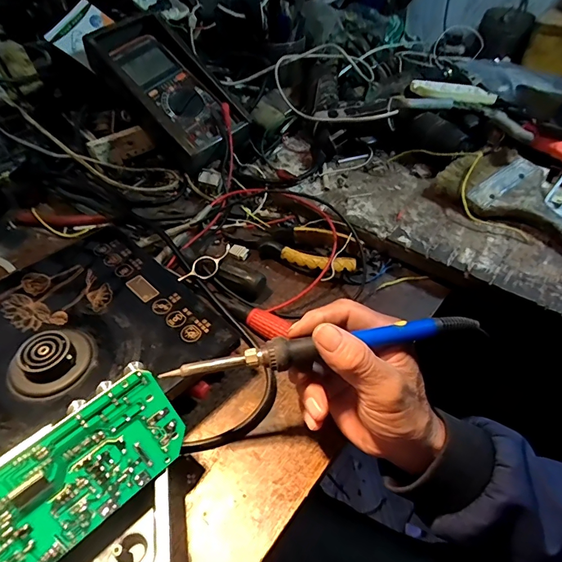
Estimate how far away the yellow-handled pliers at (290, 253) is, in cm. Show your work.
Edge pixels: (229, 239), (353, 257)
Actual size parallel to the image plane: about 13.7 cm
Size in the image = sqrt((353 - 229)^2 + (257 - 239)^2) = 125 px
Focal length: about 400 px
Distance from the camera = focal length * actual size / size in the image = 400 * 13.7 / 125 = 43.8 cm
